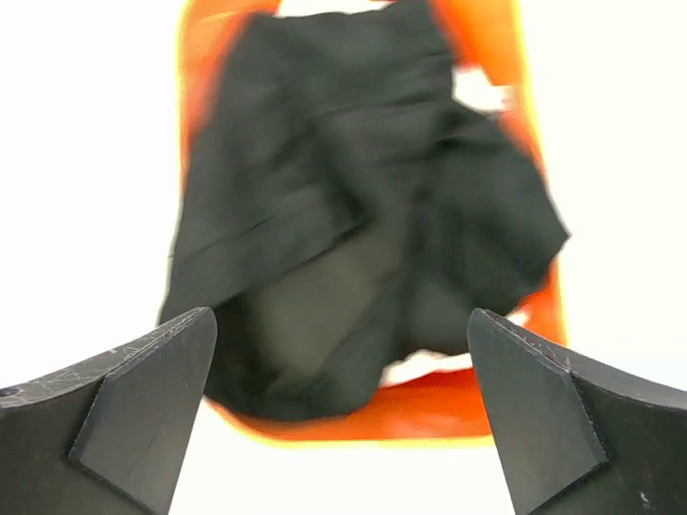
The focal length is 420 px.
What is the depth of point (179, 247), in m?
0.297
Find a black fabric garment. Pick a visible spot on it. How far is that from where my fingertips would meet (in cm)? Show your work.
Where the fingertips would meet: at (333, 309), depth ≈ 14.9 cm
Black fabric garment: at (382, 235), depth ≈ 30.7 cm
Ahead = object depth - fingertip depth = 30.7 - 14.9 = 15.8 cm
Right of the fingertips ≈ 3.3 cm
Down from the fingertips ≈ -3.4 cm
Total distance = √(ahead² + right² + down²) = √(15.8² + 3.3² + (-3.4)²) = 16.5 cm
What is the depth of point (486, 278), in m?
0.305
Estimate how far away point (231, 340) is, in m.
0.307
